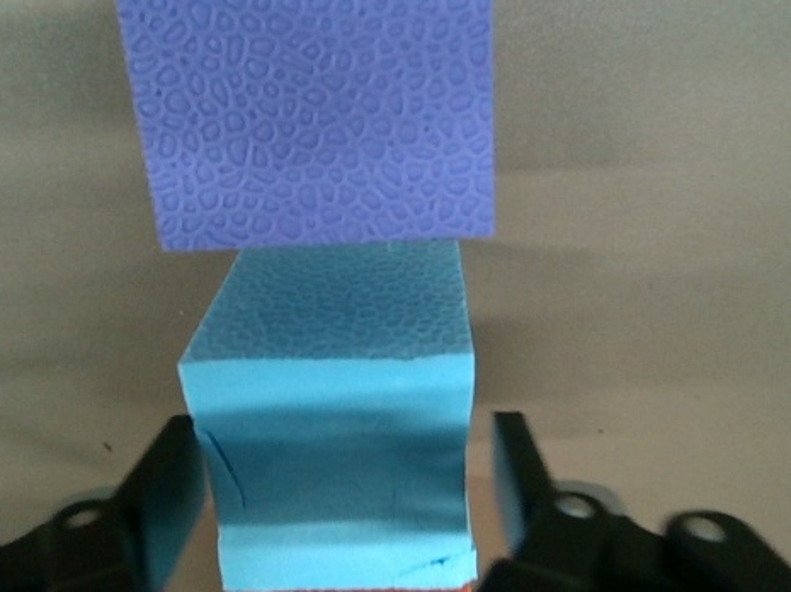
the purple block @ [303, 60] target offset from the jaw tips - left: 0.004 m, up: 0.089 m, back: 0.047 m
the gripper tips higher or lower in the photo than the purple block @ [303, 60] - lower
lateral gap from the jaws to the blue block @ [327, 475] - left: 0.002 m
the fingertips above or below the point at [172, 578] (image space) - above
